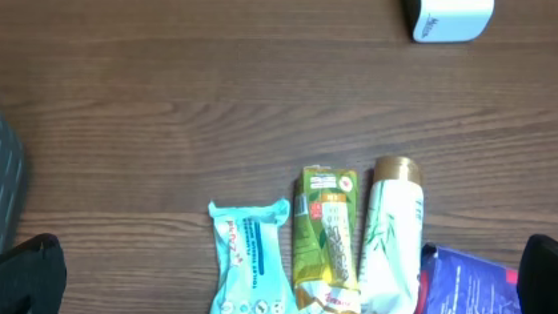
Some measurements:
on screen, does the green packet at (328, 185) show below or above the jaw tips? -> The green packet at (328, 185) appears above the jaw tips in the photo.
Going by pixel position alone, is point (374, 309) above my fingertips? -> Nope.
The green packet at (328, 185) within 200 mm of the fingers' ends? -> nope
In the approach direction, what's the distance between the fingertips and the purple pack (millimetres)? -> Approximately 170 mm.
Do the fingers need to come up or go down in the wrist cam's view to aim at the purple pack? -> Nudge it down.
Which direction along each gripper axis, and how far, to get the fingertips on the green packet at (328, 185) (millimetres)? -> It's 40 mm right, 169 mm down and 256 mm forward.
